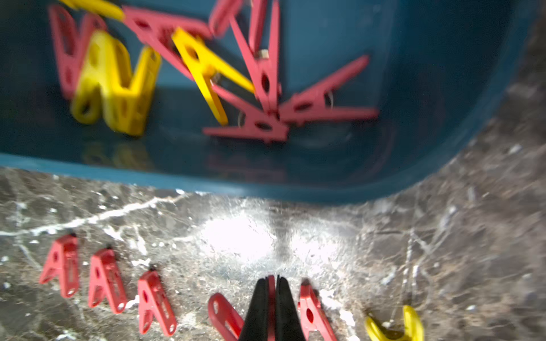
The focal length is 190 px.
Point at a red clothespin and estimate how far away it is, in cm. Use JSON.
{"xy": [224, 315], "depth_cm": 9.2}
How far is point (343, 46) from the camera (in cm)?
11.3
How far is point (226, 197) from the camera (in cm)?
14.6
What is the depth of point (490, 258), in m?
0.125
